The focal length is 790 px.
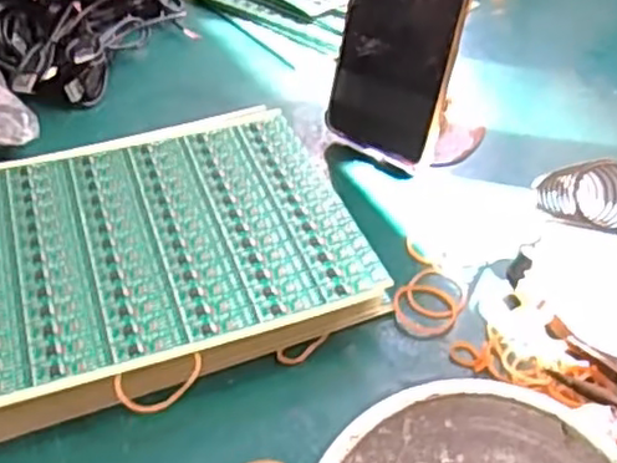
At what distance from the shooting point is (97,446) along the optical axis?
0.355 meters

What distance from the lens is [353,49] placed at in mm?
478

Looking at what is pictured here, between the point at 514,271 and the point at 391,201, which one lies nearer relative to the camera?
the point at 514,271

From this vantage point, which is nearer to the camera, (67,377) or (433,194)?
(67,377)

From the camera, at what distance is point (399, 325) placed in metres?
0.400

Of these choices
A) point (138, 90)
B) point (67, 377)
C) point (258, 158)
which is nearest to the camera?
point (67, 377)

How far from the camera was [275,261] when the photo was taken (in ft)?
1.295

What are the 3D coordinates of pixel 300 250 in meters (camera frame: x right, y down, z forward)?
(-0.003, 0.009, 0.400)

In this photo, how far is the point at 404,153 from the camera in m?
0.495

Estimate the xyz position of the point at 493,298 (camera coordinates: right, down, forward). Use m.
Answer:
(0.098, 0.035, 0.411)

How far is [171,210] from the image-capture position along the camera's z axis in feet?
1.387

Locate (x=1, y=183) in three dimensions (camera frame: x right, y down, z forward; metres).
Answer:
(-0.163, -0.026, 0.440)

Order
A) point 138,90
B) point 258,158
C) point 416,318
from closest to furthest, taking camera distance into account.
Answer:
point 416,318 < point 258,158 < point 138,90

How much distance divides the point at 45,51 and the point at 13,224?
0.513 ft

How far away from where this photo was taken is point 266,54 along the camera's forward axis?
59.0 cm

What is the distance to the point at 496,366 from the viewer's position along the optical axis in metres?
0.380

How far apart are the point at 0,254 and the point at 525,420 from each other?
259 millimetres

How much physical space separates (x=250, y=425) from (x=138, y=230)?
0.118 meters

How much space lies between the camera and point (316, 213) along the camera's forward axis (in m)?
0.419

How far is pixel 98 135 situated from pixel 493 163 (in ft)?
0.825

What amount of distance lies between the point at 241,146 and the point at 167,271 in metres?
0.104

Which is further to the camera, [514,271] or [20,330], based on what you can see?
[514,271]

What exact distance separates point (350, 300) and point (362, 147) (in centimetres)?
14.8
